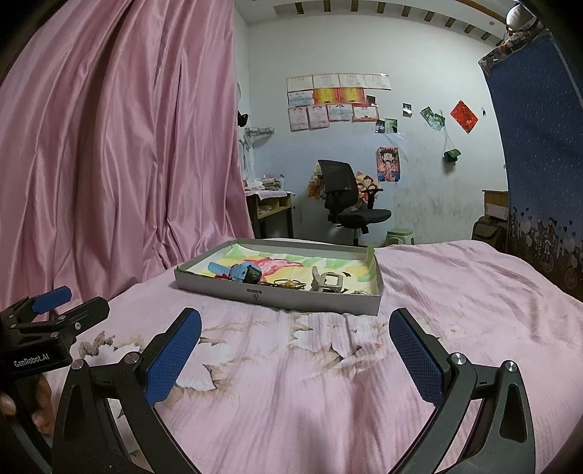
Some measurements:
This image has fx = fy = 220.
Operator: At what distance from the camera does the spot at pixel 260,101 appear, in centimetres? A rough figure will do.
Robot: 211 cm
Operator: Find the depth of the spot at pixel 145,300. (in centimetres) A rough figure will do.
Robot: 30 cm
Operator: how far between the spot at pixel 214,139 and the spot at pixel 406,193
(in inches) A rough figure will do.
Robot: 74 in
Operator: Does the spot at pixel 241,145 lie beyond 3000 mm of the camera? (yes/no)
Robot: no
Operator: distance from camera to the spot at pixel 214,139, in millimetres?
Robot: 1184 mm
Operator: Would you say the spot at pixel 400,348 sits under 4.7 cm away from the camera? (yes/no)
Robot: no
